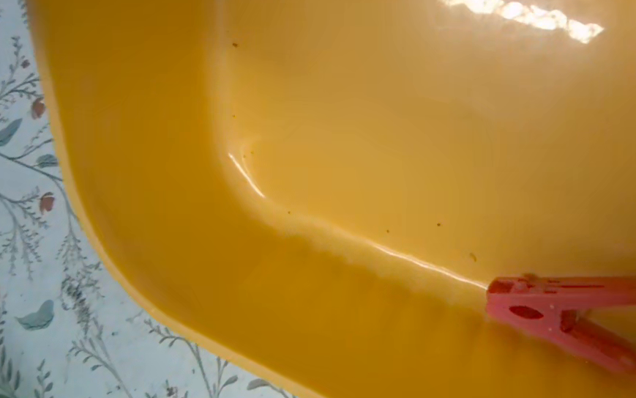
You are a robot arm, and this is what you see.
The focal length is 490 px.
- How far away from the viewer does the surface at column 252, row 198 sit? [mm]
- 222 millimetres
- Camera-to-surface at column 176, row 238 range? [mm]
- 204 millimetres
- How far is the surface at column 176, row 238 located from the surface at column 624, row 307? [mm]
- 166 millimetres
